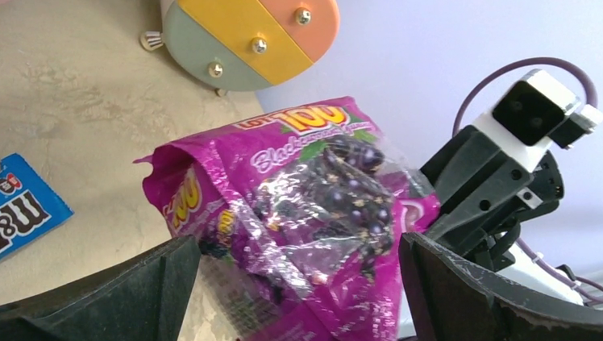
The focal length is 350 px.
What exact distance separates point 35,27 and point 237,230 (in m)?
0.36

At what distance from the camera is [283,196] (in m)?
0.15

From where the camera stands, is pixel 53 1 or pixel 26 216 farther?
pixel 53 1

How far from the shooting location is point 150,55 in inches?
19.57

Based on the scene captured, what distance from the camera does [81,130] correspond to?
35.7cm

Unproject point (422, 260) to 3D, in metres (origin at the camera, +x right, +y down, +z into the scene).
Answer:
(0.042, 0.032, 0.118)

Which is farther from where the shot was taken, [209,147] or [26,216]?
[26,216]

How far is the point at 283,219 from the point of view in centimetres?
15.0

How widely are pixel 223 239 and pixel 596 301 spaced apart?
876 millimetres

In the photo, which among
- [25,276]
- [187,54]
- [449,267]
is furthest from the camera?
[187,54]

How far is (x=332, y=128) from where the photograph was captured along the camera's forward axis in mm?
190

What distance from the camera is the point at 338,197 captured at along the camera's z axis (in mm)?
165

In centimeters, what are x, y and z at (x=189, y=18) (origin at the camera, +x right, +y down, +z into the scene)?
(-14.0, -18.9, 44.4)

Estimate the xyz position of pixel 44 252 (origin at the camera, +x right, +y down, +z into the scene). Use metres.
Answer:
(-0.208, 0.067, 0.285)

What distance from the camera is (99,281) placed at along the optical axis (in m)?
0.09

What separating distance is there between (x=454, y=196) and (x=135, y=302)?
20.4 cm

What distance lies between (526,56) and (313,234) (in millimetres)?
673

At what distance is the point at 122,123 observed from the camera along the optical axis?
16.00 inches

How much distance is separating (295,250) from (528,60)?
0.67 meters

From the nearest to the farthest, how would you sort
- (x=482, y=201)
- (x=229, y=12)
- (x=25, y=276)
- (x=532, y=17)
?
1. (x=482, y=201)
2. (x=25, y=276)
3. (x=229, y=12)
4. (x=532, y=17)

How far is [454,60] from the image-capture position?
0.66m

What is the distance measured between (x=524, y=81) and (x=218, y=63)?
40.7cm

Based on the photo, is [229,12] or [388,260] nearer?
[388,260]
